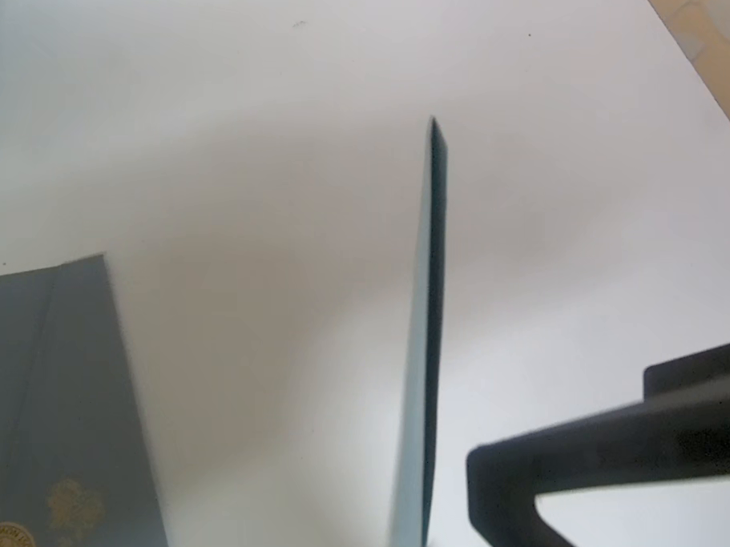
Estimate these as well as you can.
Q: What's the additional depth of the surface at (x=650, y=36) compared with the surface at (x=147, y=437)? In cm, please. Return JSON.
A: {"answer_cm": 24.4}
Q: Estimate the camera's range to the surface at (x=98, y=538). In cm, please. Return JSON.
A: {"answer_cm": 22.8}
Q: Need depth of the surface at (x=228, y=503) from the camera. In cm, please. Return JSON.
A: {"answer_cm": 24.4}
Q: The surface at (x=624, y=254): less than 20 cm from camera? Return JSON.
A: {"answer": false}
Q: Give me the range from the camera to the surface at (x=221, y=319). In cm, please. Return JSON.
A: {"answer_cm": 27.5}
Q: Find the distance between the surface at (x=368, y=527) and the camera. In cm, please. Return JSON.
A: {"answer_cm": 25.4}
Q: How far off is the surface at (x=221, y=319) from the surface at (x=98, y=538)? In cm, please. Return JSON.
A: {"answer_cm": 9.9}
